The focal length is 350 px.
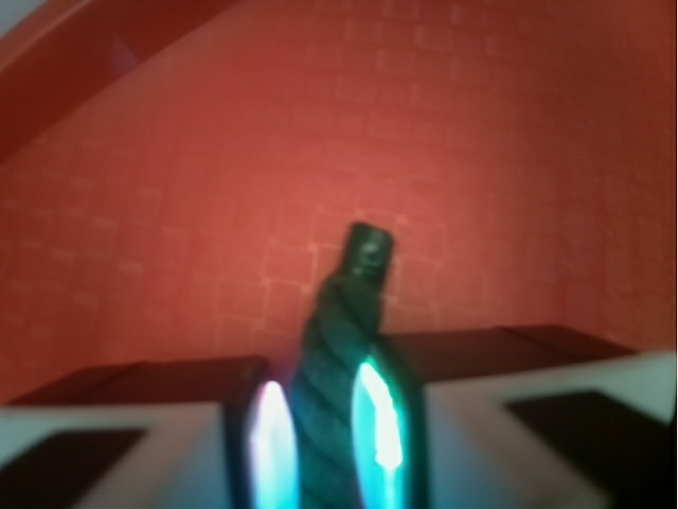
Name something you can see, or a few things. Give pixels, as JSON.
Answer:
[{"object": "rope", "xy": [344, 351]}]

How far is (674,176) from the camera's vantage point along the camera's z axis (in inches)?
3.00
